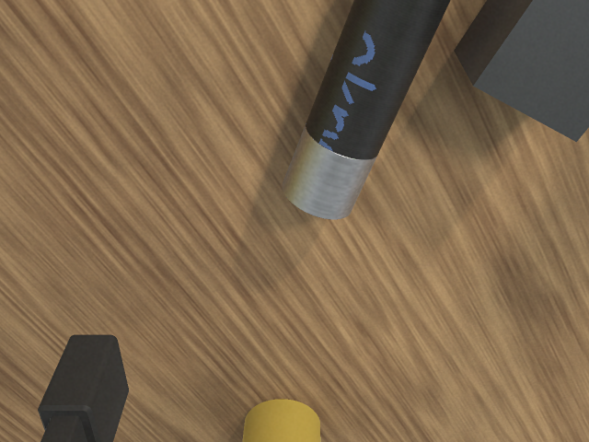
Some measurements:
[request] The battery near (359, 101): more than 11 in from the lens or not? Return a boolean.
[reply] False
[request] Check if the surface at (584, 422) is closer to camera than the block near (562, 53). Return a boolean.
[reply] False
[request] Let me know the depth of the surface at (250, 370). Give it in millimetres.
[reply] Around 236 mm.
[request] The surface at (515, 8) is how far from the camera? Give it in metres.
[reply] Close to 0.143 m.
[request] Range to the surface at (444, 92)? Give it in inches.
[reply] The camera is 6.9 in from the surface at (444, 92).
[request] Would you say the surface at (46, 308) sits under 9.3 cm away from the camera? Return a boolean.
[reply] False
